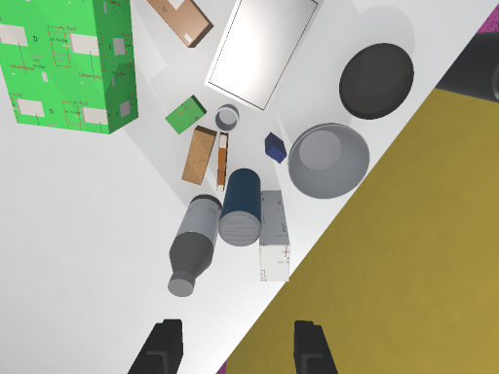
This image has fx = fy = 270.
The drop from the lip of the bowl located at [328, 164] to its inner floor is 54 mm.
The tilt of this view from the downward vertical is 28 degrees.
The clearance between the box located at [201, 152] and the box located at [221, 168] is 6 mm.
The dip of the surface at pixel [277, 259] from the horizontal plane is 0 degrees.
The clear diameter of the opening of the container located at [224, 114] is 29 mm.
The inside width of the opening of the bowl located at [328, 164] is 107 mm.
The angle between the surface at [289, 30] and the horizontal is 0 degrees.
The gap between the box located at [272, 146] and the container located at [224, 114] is 48 mm.
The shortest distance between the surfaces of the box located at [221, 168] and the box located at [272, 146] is 55 mm.
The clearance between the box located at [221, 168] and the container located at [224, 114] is 7 mm.
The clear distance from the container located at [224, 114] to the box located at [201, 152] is 15 mm.
